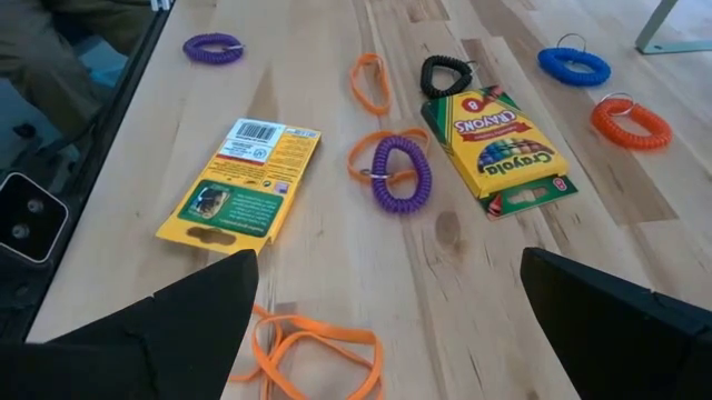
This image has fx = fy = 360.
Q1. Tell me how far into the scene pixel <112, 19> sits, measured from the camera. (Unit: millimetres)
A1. 1042

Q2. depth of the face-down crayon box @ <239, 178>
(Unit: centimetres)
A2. 25.1

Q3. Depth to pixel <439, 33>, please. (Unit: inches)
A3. 14.7

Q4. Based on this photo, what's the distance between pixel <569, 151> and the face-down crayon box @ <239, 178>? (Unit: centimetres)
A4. 24.5

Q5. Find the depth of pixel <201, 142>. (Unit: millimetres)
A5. 288

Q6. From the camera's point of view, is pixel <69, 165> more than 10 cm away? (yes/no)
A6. yes

